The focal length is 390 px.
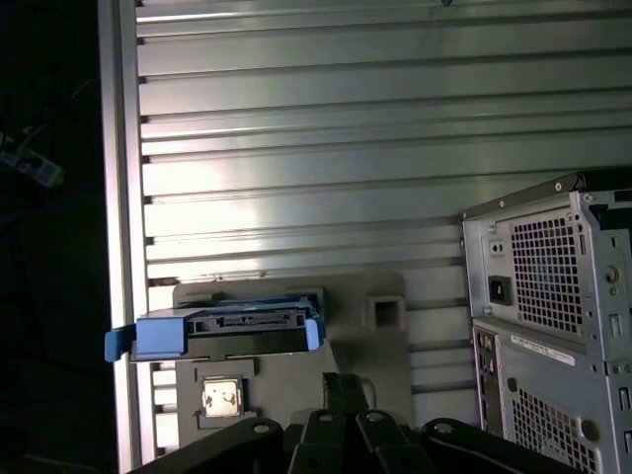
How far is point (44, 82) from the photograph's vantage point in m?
1.204

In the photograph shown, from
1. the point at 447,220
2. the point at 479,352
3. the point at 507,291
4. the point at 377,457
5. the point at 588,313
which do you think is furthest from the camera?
the point at 447,220

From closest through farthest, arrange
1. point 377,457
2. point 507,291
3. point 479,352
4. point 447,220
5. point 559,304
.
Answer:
point 377,457, point 559,304, point 507,291, point 479,352, point 447,220

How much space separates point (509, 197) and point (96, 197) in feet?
4.018

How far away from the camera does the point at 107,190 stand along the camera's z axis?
0.375 metres

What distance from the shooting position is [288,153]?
381 mm

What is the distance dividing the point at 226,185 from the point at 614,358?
1.056 feet

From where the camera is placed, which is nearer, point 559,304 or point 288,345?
point 288,345

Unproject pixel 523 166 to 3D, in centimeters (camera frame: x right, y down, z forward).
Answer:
(20.7, -7.5, 38.5)

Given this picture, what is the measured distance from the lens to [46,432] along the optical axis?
1150 mm

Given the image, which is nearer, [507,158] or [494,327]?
[494,327]

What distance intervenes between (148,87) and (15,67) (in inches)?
46.98

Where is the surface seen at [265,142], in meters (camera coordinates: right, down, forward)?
(-0.050, -0.097, 0.381)

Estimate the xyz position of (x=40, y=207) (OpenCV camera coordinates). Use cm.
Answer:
(-84.0, -10.5, 118.0)

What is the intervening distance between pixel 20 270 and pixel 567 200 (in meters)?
1.405

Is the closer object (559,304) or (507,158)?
(559,304)

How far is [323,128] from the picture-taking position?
15.08 inches

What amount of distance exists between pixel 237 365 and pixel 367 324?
123mm

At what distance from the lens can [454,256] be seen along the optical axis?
14.91 inches

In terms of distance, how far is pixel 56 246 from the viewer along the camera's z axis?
1.175 meters

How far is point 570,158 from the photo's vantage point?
15.24 inches

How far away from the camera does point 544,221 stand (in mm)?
267

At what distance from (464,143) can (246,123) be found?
216 mm
